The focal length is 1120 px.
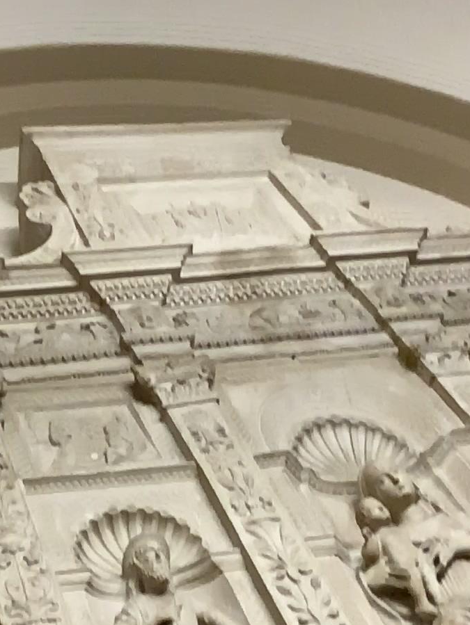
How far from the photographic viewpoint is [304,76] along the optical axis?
4.76 m

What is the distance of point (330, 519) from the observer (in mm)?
2648

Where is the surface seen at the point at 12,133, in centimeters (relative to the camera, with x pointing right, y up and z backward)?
(-87, 70, -434)

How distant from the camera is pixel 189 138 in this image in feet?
13.3

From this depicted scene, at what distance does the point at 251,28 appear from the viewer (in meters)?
4.74

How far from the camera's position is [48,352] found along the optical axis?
2993 mm

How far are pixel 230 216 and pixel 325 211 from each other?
31 cm

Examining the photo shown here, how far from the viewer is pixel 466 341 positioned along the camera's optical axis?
11.0ft

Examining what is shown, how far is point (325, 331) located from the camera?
3284mm

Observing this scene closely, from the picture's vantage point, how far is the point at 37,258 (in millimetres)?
3345

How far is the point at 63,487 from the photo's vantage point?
2.54 meters

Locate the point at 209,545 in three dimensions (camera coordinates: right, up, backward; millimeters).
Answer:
(-54, -523, -2484)

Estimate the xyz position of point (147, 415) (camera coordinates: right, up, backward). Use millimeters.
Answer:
(-222, -262, -2832)
